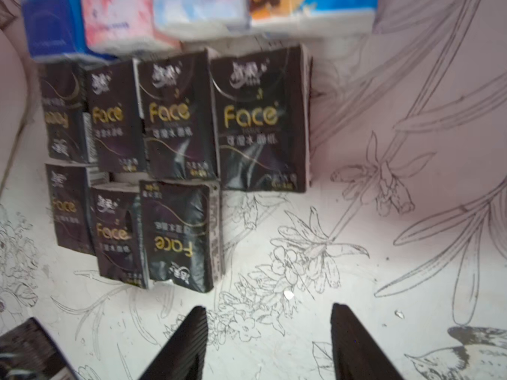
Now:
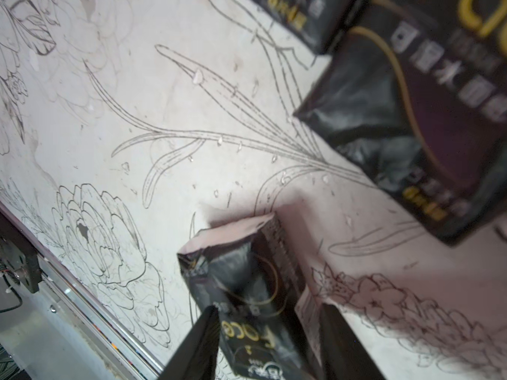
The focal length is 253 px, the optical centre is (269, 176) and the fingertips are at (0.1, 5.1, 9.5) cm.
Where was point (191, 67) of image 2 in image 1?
[87, 273]
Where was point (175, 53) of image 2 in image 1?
[81, 271]
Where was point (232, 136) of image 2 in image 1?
[110, 291]
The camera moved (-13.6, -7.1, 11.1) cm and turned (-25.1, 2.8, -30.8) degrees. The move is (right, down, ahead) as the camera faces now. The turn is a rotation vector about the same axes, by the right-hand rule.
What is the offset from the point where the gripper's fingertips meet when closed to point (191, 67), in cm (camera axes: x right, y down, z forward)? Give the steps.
Match in image 1: (87, 273)
Lens distortion: small
With the camera's turn undone = (87, 273) rotated by (25.1, -2.8, 30.8) degrees = (69, 50)
Disparity in x = 69 − 191 = -122 px
Pixels from centre = 69 − 269 = -200 px
Depth = (focal length × move right − pixels from centre × move ahead) ÷ disparity = (253 × (-13.6) − (-200) × 11.1) ÷ (-122) = (-3440.8 − (-2220)) ÷ (-122) = -1220.8 ÷ (-122) = 10.0 cm
Right of the camera ≈ -3.1 cm
Down from the camera ≈ -4.0 cm
From the fingertips = (right, down, depth) − fingertips = (-3.1, -4.0, 10.0) − (0.1, 5.1, 9.5) = (-3.2, -9.1, 0.5) cm
Between the fingers? no
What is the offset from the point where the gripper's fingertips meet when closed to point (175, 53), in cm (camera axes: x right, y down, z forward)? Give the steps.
Match in image 1: (81, 271)
Lens distortion: small
With the camera's turn undone = (81, 271) rotated by (25.1, -2.8, 30.8) degrees = (63, 44)
Disparity in x = 63 − 175 = -112 px
Pixels from centre = 63 − 269 = -206 px
Depth = (focal length × move right − pixels from centre × move ahead) ÷ disparity = (253 × (-13.6) − (-206) × 11.1) ÷ (-112) = (-3440.8 − (-2286.6)) ÷ (-112) = -1154.2 ÷ (-112) = 10.3 cm
Right of the camera ≈ -3.8 cm
Down from the camera ≈ -4.7 cm
From the fingertips = (right, down, depth) − fingertips = (-3.8, -4.7, 10.3) − (0.1, 5.1, 9.5) = (-3.9, -9.8, 0.8) cm
Between the fingers? no
